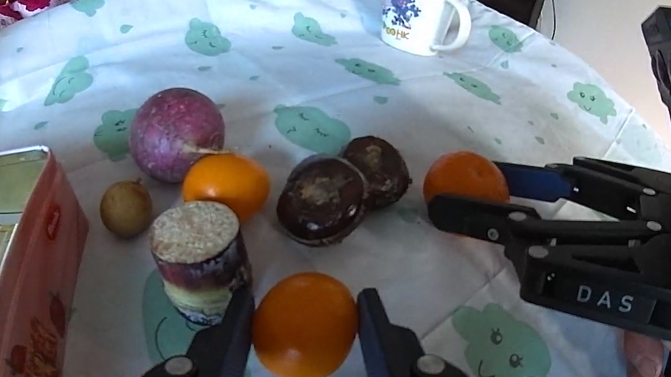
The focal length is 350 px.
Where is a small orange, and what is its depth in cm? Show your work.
Pixel: (303, 326)
Opposite edges: (257, 307), (351, 345)
Size in the image = √((351 − 257)² + (345 − 307)²) = 101 px
Real size ≈ 3.2 cm
Depth = focal length × real size ÷ size in the image = 350 × 3.2 ÷ 101 = 11.1 cm
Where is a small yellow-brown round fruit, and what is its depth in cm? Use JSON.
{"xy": [125, 202], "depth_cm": 14.5}
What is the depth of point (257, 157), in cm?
20.6
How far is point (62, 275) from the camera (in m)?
0.12
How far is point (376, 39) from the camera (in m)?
0.39
